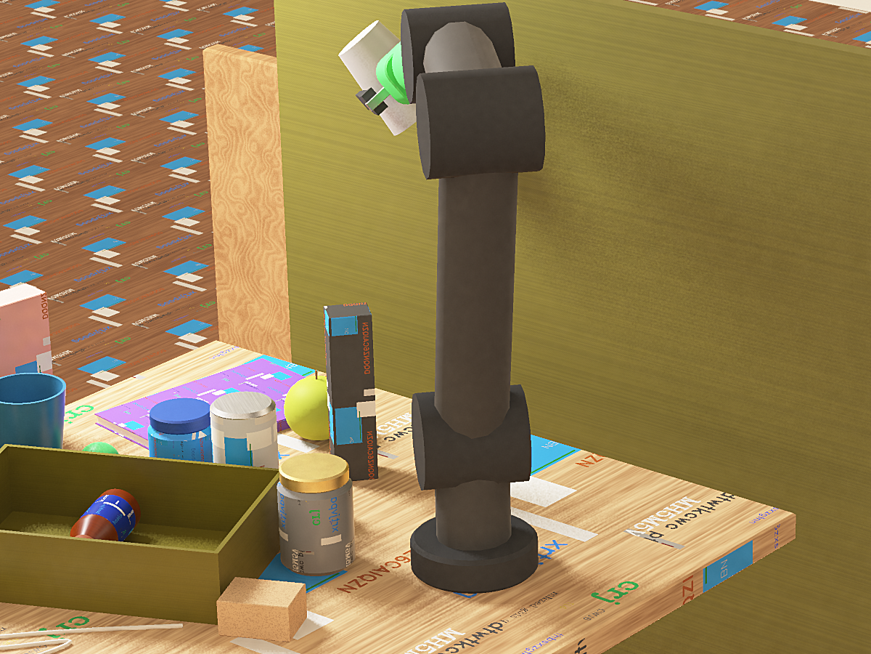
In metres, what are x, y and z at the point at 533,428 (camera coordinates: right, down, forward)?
(0.110, 0.113, 3.894)

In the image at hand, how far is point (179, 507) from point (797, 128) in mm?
729

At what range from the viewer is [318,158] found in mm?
3989

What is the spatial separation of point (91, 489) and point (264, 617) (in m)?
0.336

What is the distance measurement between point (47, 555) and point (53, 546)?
0.013 metres

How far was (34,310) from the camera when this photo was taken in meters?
3.672

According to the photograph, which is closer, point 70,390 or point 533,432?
point 533,432

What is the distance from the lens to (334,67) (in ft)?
12.889

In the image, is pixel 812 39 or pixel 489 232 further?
pixel 812 39

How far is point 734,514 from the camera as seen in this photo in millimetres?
3505

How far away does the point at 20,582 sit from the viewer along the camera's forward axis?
3.352 metres

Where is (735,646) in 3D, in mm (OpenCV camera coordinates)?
(326, 347, 3794)

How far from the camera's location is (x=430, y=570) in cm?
335.9

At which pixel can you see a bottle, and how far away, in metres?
[109, 517], 3.432 metres

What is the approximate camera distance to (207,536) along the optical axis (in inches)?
137.24

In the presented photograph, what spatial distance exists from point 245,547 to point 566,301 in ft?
1.981

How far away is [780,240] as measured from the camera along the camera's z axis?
3.584 metres

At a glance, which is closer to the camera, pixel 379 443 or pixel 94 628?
pixel 94 628
